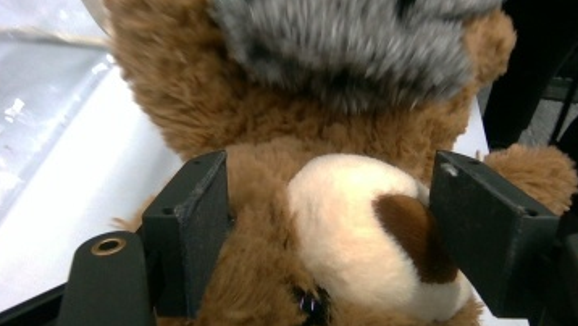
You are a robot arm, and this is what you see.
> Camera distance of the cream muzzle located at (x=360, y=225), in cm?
Around 9.1 centimeters.
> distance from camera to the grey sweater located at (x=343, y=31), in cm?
Around 11.2 centimeters.
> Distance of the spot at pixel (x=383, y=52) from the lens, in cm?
Around 11.4 centimeters.
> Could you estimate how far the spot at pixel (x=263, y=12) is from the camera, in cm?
Around 11.6 centimeters.
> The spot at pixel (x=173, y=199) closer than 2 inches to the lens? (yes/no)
No.
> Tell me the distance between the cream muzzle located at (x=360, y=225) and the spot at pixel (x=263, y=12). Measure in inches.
Around 3.0 inches.
